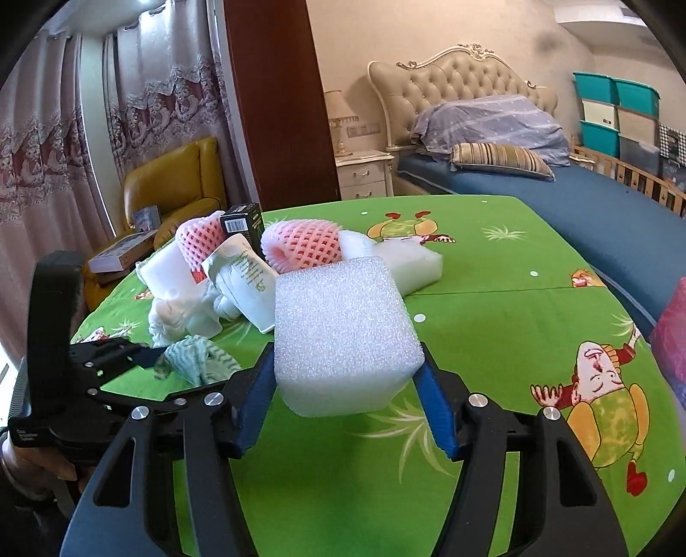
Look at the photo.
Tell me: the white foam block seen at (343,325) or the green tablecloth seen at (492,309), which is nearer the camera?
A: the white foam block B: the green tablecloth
A
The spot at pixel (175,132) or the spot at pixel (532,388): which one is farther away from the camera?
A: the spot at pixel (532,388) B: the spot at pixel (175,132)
B
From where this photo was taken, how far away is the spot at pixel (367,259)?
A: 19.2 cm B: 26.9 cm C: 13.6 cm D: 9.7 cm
C
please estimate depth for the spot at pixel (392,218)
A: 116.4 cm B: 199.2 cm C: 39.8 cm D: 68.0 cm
C
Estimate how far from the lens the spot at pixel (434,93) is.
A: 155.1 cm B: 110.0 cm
A
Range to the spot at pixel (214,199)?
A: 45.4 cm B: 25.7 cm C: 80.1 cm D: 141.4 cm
D
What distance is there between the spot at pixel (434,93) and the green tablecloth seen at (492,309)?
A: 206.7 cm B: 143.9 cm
A
